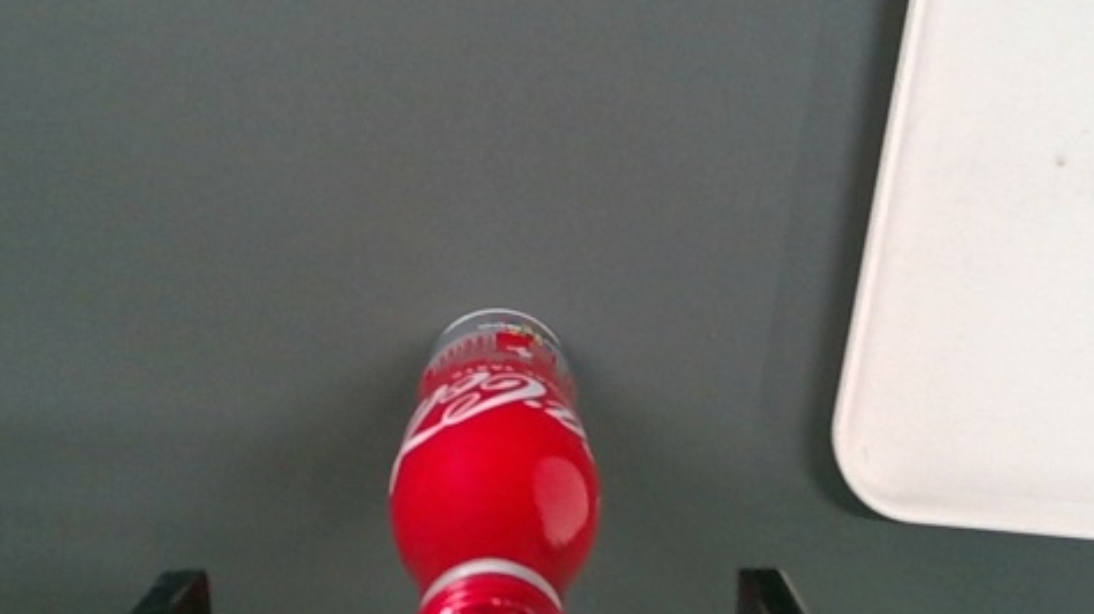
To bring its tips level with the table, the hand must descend 167 mm.
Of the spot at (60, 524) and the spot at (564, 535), the spot at (60, 524) is lower.
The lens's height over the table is 310 mm.
